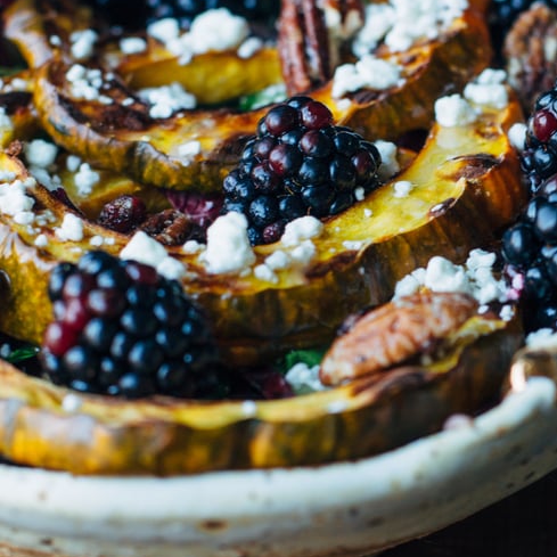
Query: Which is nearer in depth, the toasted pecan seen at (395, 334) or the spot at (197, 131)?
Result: the toasted pecan seen at (395, 334)
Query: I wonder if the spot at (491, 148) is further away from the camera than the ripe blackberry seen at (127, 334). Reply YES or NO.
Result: YES
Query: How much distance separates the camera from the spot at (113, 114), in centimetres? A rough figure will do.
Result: 35 cm
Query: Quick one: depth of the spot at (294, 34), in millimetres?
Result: 368 mm
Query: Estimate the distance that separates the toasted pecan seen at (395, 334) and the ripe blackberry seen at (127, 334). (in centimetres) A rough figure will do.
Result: 4 cm
